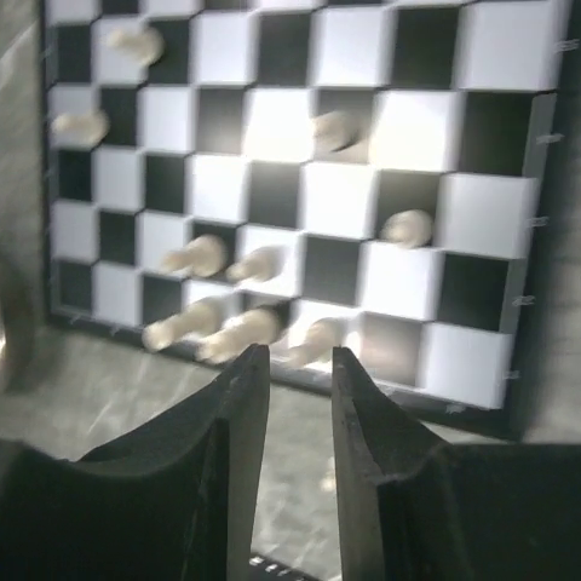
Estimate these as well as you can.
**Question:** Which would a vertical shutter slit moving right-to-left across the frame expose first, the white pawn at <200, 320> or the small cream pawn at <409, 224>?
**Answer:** the small cream pawn

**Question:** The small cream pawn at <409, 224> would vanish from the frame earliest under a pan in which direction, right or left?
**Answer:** left

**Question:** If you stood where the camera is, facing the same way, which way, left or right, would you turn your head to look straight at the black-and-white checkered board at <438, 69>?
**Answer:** right

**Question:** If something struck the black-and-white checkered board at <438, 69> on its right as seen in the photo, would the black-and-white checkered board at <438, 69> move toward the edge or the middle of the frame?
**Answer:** the middle

